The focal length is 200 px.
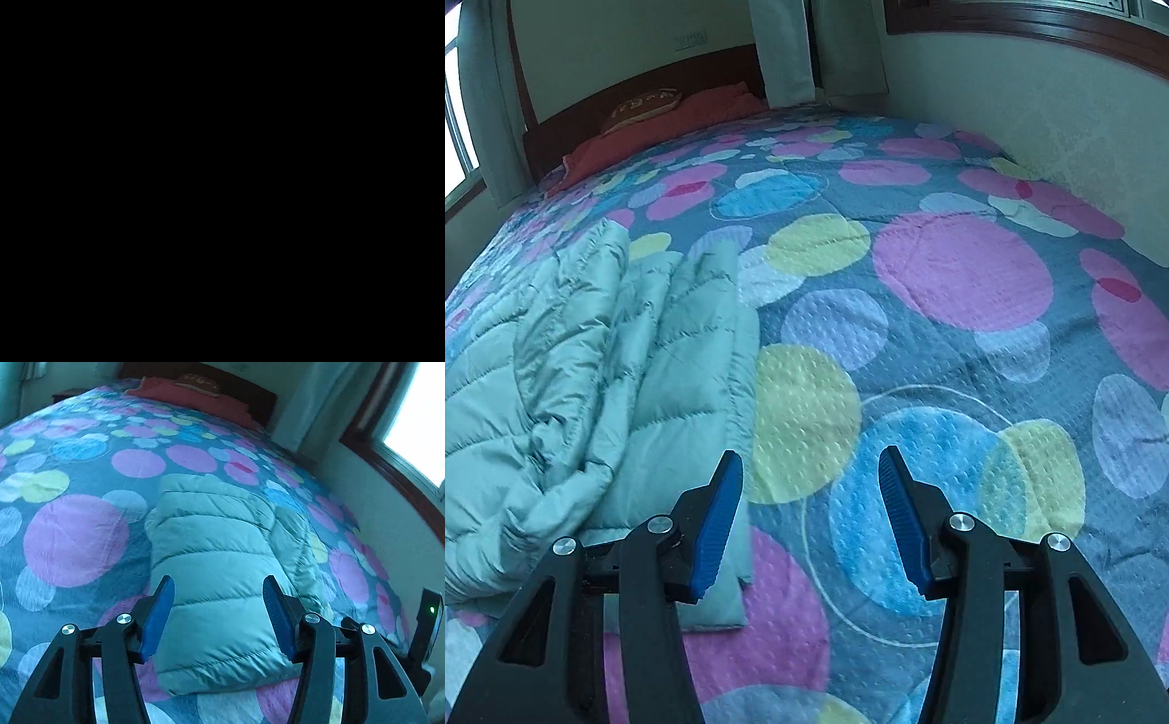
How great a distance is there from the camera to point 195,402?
3.690 ft

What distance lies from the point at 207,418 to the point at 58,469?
1027mm

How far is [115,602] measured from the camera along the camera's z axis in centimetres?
20.1

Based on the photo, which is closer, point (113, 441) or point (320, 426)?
point (113, 441)

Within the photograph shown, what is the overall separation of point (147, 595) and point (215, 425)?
1.01 meters

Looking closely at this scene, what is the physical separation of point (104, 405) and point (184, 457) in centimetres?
64.9

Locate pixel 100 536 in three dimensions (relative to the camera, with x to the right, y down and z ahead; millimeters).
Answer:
(-174, -7, 247)

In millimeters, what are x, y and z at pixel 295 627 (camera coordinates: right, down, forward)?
(30, 35, 74)

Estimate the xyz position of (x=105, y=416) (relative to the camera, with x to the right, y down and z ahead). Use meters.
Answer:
(-0.460, -0.487, 0.564)

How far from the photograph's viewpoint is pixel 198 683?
127mm

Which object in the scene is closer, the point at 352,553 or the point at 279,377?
the point at 352,553

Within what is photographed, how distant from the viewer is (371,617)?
36.1 cm

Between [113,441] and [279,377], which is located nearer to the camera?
[113,441]

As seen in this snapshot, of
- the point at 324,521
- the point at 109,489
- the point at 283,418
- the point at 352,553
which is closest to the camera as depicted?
the point at 109,489

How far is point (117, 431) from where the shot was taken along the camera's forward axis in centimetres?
50.0

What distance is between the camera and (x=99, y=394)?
31.07 inches

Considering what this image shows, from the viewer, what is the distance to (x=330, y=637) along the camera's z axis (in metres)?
0.06

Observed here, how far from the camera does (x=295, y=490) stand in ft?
2.28

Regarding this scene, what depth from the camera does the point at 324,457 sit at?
0.98 m

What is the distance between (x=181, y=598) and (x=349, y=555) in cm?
53.6

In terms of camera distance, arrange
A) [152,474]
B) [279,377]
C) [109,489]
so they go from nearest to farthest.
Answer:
[109,489] → [152,474] → [279,377]

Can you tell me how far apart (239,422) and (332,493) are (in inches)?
33.69

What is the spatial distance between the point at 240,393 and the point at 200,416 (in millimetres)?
795
